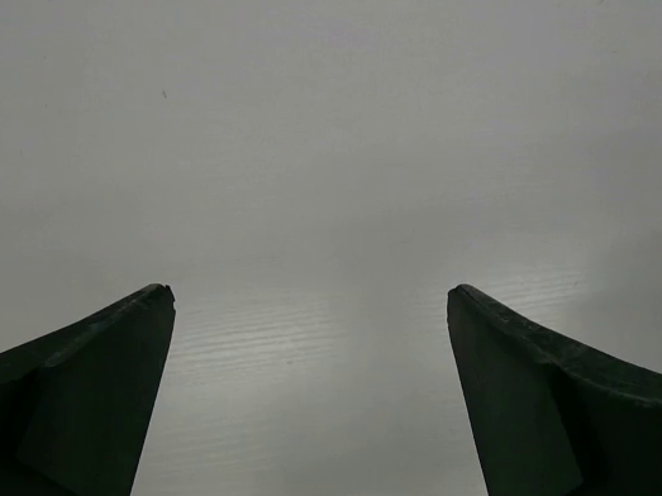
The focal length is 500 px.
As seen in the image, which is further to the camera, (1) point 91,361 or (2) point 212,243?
(2) point 212,243

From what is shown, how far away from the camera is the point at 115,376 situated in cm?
11.0

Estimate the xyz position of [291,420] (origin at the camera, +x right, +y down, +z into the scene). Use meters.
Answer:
(-0.025, 0.110, 0.317)

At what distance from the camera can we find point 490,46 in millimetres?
387

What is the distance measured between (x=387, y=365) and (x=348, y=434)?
50mm

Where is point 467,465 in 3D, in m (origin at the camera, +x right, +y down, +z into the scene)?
(0.085, 0.135, 0.309)

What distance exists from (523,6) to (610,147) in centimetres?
13.6

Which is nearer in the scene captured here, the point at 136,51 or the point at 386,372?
the point at 386,372

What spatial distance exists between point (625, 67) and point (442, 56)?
5.64 inches

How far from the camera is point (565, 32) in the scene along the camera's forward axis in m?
0.39

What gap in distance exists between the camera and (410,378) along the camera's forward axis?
1.058ft

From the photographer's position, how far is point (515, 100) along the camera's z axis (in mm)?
374

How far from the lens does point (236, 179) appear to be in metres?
0.36

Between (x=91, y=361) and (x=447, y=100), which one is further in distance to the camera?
(x=447, y=100)

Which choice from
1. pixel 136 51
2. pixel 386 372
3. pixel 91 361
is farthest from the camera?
pixel 136 51

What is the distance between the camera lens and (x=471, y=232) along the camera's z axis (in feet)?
1.14

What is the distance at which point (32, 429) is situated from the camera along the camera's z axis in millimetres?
80

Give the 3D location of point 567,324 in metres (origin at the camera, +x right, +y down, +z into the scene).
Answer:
(0.158, 0.051, 0.330)

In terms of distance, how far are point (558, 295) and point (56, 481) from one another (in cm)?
32.0

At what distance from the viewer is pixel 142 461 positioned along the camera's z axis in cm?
31.1

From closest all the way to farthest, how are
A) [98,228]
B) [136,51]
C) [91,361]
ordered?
1. [91,361]
2. [98,228]
3. [136,51]

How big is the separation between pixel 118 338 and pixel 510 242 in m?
0.29

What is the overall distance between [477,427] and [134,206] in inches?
11.90
